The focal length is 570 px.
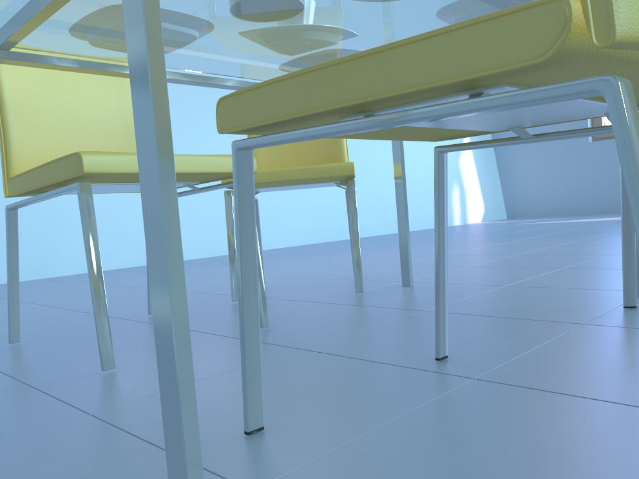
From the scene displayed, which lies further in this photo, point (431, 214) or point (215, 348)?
point (431, 214)

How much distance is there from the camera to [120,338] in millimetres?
1262

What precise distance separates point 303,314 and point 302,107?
0.91 m

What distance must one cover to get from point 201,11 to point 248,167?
42 cm

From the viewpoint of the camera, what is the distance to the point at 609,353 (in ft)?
2.80

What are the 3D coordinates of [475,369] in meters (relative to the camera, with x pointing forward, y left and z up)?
(0.83, -0.22, -0.19)

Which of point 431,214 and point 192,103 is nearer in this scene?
point 192,103

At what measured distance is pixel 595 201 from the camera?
565 centimetres

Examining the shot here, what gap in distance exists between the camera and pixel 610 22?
34cm

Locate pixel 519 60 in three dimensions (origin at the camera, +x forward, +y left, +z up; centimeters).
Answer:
(38, -13, 12)

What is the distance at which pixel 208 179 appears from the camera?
1256mm

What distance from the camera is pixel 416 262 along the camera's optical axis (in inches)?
93.9

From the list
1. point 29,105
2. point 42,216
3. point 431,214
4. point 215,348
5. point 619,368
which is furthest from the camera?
point 431,214

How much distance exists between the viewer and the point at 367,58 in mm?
467

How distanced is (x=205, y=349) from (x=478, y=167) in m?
5.40

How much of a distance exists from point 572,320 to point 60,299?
69.5 inches

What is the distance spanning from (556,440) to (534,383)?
0.60 ft

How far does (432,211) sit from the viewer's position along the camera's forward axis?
5.44m

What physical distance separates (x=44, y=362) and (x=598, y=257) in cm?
184

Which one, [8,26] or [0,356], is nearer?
[8,26]

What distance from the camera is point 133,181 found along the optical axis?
1.15 m

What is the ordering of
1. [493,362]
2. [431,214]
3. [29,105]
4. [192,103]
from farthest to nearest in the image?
[431,214]
[192,103]
[29,105]
[493,362]

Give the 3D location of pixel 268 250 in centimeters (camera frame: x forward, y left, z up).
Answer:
(409, 37, -8)
